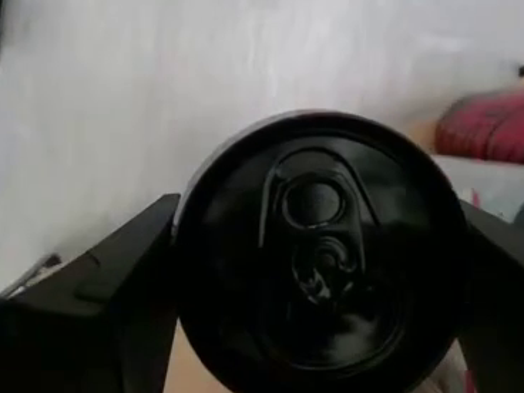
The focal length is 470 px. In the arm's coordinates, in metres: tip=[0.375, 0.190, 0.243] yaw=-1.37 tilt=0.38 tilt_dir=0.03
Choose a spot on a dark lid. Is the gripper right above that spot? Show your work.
Dark lid: pixel (321, 242)
Going straight down, the gripper lands at: (310, 227)
Gap right in the picture ≈ -0.002 m
Gap up in the picture ≈ 0.000 m
Picture right, in the arm's axes = (cos(yaw), sin(yaw)) = (cos(-1.37), sin(-1.37)) = (0.199, -0.980)
Picture up, in the arm's axes = (-sin(yaw), cos(yaw)) = (0.980, 0.199)
Move = gap right × picture right + gap up × picture up = -0.002 × (0.199, -0.980) + 0.000 × (0.980, 0.199) = (0.000, 0.002) m
Target = tip + move = (0.375, 0.190) + (0.000, 0.002) = (0.375, 0.192) m
Length of the move = √(0.000² + 0.002²) = 0.002 m
Lined up (within 0.02 m)? 0.002 < 0.02, so yes
